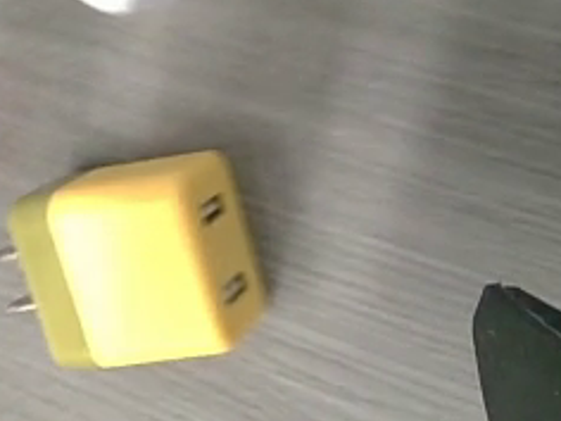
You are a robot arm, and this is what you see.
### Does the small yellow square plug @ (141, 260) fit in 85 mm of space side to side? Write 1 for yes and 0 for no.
1

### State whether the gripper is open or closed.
It seems open

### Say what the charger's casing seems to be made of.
Plastic, it seems

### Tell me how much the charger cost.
Can't tell from the photo

